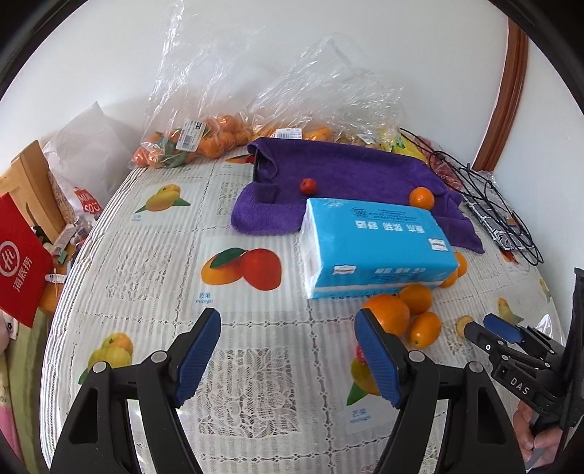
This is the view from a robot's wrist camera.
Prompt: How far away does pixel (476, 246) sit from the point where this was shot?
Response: About 283 mm

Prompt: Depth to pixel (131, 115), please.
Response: About 368 mm

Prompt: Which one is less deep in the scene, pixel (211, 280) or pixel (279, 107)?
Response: Pixel (211, 280)

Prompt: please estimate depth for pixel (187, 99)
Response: About 258 mm

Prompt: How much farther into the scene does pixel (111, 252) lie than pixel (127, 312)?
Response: About 43 mm

